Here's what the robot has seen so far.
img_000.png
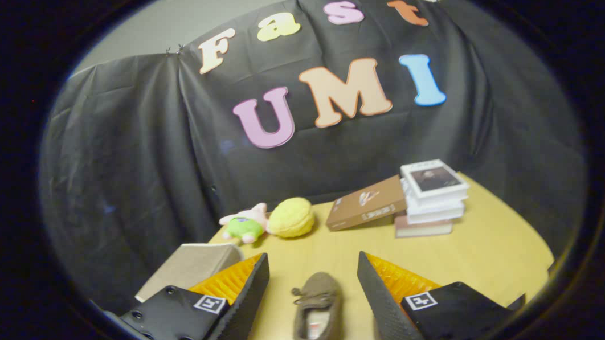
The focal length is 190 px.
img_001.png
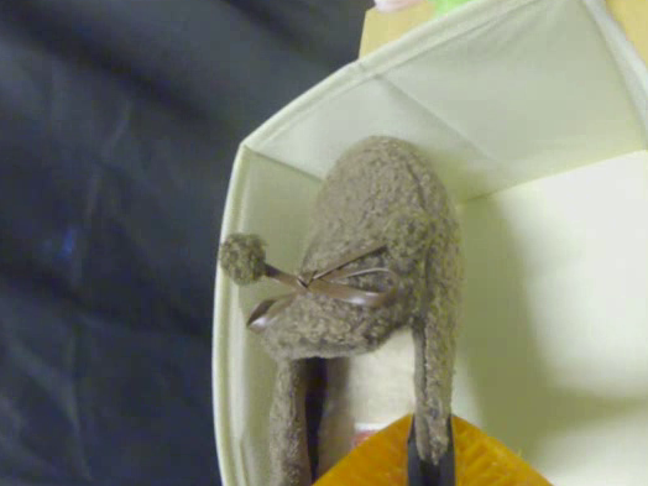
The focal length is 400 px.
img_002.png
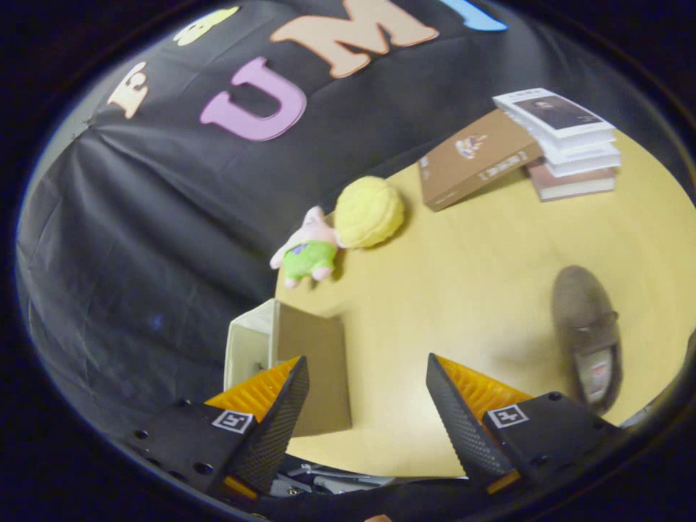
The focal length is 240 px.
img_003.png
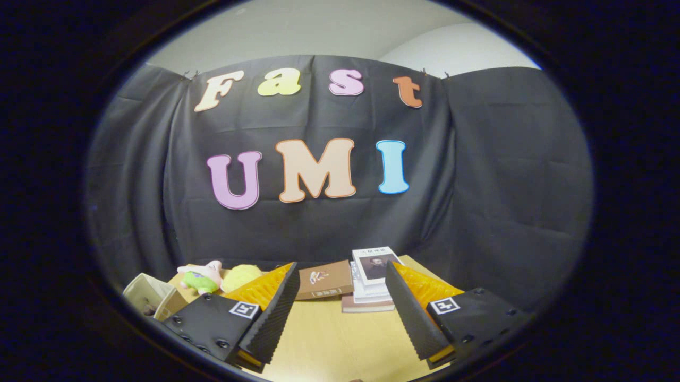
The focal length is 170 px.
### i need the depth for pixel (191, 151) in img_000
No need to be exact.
About 96 cm

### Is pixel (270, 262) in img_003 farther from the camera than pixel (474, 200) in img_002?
Yes

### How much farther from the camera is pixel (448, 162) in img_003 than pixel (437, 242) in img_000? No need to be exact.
44 cm

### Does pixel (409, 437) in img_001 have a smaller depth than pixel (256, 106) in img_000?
Yes

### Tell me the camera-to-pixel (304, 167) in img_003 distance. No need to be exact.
About 77 cm

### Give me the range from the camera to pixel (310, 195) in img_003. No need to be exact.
About 80 cm

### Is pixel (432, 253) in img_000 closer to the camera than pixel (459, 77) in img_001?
No

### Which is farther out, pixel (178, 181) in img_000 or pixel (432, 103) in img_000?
Pixel (178, 181) in img_000

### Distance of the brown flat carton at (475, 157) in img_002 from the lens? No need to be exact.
About 36 cm

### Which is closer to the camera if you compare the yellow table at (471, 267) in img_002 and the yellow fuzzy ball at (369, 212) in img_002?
The yellow table

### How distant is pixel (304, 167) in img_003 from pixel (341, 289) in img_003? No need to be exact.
About 59 cm

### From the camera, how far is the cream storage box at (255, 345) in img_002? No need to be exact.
About 50 cm

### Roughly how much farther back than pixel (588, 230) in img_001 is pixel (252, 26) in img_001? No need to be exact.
About 39 cm

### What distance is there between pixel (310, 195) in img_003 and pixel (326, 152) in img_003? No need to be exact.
About 24 cm

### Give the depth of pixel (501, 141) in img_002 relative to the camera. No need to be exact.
About 31 cm

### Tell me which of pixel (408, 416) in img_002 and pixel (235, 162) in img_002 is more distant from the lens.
Pixel (235, 162) in img_002

